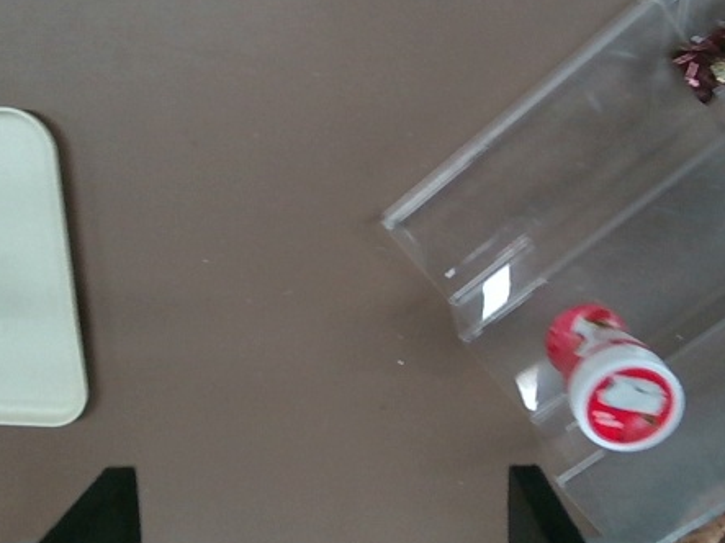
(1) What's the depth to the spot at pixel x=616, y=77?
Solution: Estimated at 437 millimeters.
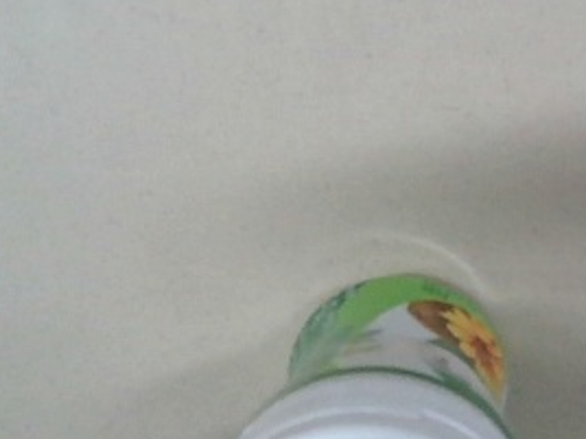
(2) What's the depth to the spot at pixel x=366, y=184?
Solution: Estimated at 199 millimeters.
